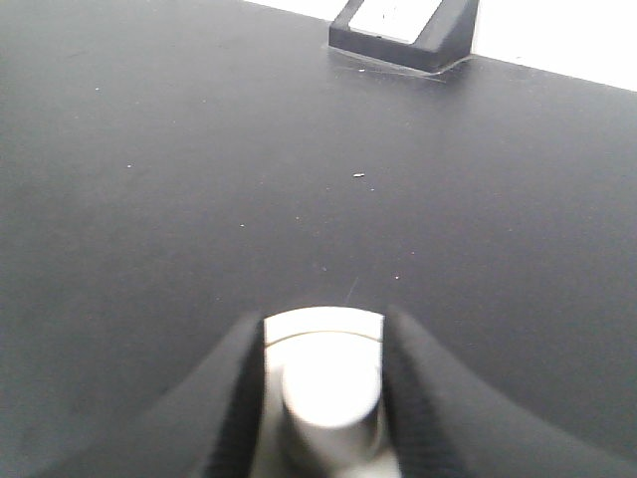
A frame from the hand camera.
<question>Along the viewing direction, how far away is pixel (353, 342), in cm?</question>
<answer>11.9 cm</answer>
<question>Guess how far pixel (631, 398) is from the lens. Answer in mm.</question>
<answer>218 mm</answer>
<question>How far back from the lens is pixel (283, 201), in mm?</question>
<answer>344 mm</answer>
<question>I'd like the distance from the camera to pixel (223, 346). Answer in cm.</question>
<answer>10.0 cm</answer>
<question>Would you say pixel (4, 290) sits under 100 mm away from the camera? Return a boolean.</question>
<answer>False</answer>
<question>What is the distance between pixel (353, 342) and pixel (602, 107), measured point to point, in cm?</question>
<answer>45.5 cm</answer>
